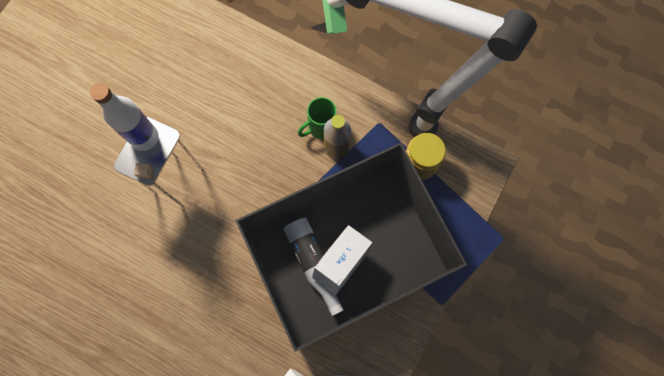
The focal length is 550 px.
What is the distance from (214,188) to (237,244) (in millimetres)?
155

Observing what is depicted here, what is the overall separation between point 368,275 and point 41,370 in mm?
781

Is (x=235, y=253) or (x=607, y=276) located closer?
(x=235, y=253)

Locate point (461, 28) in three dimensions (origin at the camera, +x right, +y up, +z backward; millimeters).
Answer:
(213, 262, -907)

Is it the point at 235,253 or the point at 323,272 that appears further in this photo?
the point at 235,253

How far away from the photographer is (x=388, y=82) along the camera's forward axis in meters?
2.29

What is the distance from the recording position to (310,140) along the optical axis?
4.603 feet

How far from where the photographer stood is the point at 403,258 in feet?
4.37

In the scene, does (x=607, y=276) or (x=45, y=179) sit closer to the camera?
(x=45, y=179)

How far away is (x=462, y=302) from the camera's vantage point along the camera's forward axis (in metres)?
2.08

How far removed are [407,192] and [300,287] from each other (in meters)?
0.34

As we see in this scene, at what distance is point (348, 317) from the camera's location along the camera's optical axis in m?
1.30

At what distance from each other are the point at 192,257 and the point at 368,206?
0.44 metres

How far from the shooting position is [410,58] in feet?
7.59

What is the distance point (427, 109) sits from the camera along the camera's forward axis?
48.91 inches

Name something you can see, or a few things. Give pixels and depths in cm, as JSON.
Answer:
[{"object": "jar", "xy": [426, 154], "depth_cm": 127.5}, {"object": "mug", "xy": [319, 115], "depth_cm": 141.5}, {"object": "bottle", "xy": [125, 118], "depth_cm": 97.7}]

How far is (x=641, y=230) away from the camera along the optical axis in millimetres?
2157

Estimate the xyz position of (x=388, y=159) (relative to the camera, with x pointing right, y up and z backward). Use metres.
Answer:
(0.135, 0.066, -1.310)
